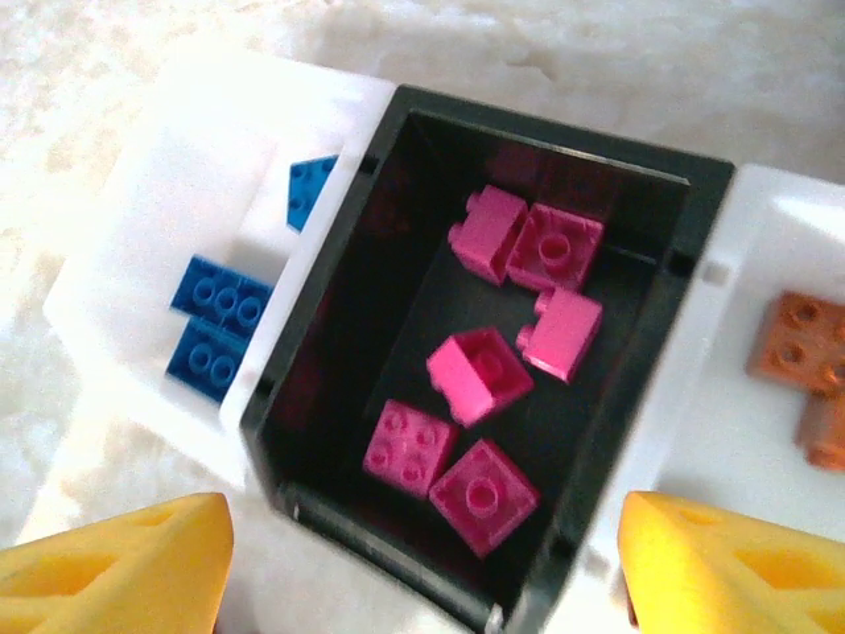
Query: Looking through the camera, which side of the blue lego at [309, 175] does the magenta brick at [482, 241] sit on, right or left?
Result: right
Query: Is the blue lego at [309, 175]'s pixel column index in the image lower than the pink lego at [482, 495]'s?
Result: yes
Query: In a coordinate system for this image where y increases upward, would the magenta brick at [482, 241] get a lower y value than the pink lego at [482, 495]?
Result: no
